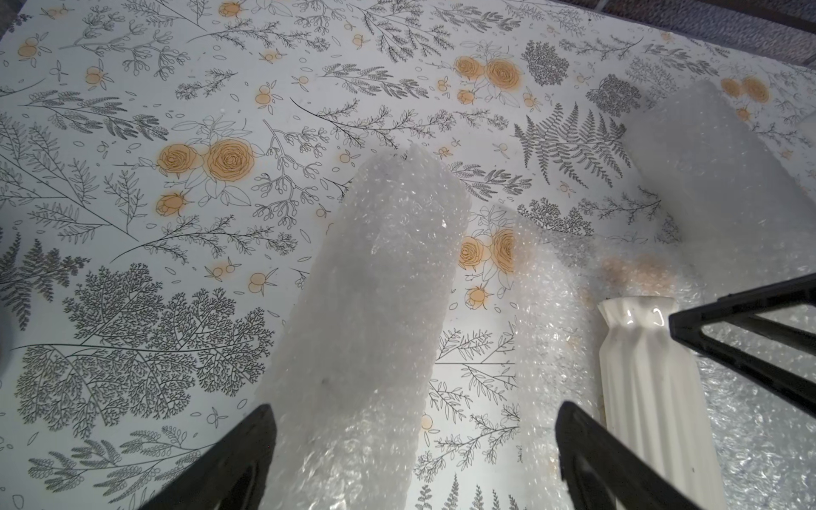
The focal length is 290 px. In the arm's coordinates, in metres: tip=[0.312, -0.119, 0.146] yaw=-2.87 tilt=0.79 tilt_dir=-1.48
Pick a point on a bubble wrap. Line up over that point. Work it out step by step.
Bubble wrap: at (344, 383)
Going straight down, the gripper lands at: (392, 392)
Error right in the image ≈ -0.026 m
Error up in the image ≈ 0.005 m
Image right, in the arm's axes = (cos(yaw), sin(yaw)) = (cos(-2.87), sin(-2.87)) = (-0.963, -0.268)
Image up, in the arm's axes = (-sin(yaw), cos(yaw)) = (0.268, -0.963)
Move = error right * image right + error up * image up = -0.026 * (-0.963, -0.268) + 0.005 * (0.268, -0.963) = (0.026, 0.002) m
New position = tip + move = (0.312, -0.119) + (0.026, 0.002) = (0.338, -0.117) m
Distance to move = sqrt(0.026^2 + 0.002^2) = 0.026 m
Already lined up (within 0.02 m)? 0.026 >= 0.02, so no
